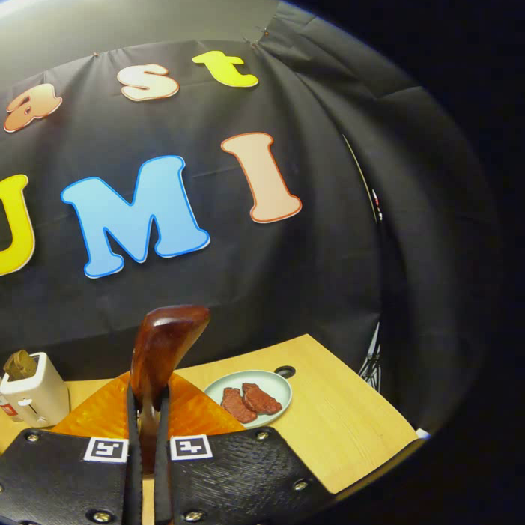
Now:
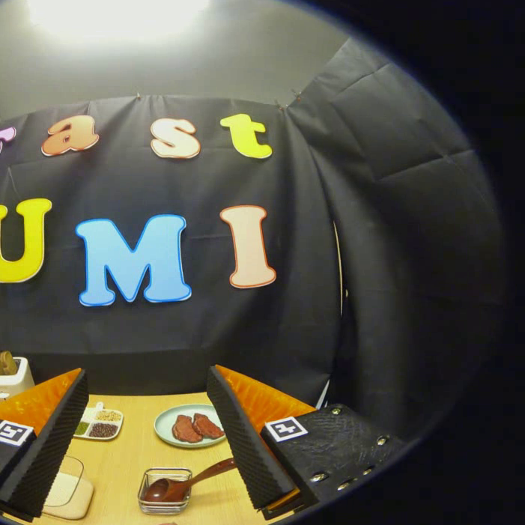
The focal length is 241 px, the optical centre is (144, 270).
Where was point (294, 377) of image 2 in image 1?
[342, 321]
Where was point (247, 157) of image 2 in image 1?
[233, 87]
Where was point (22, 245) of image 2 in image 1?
[8, 230]
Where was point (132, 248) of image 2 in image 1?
[129, 201]
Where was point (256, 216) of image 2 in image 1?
[262, 142]
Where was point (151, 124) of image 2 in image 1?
[117, 74]
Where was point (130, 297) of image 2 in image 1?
[141, 257]
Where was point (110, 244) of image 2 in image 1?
[103, 203]
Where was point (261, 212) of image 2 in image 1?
[266, 138]
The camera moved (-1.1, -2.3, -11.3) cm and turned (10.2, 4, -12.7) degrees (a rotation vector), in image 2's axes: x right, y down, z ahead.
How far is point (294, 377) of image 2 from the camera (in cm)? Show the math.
Match in image 1: (342, 321)
Lens distortion: too large to triangulate
Depth ≈ 67.4 cm
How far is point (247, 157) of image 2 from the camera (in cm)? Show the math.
Match in image 1: (233, 87)
Lens distortion: too large to triangulate
Depth ≈ 79.8 cm
